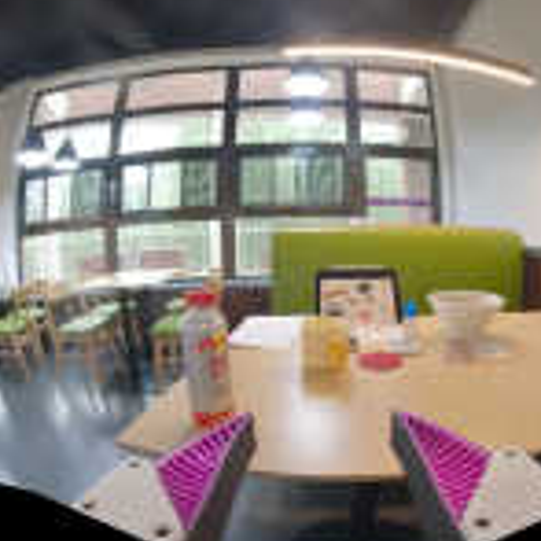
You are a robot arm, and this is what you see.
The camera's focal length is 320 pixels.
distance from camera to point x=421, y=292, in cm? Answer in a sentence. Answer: The z-distance from the camera to point x=421, y=292 is 137.7 cm.
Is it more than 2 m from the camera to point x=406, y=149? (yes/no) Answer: yes
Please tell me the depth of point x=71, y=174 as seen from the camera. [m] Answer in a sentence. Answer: Relative to the camera, point x=71, y=174 sits at a depth of 3.013 m.
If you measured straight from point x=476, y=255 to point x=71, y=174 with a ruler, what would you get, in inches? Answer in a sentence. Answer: The segment joining point x=476, y=255 and point x=71, y=174 has a length of 151.5 in.
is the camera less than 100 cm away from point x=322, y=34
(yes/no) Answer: no
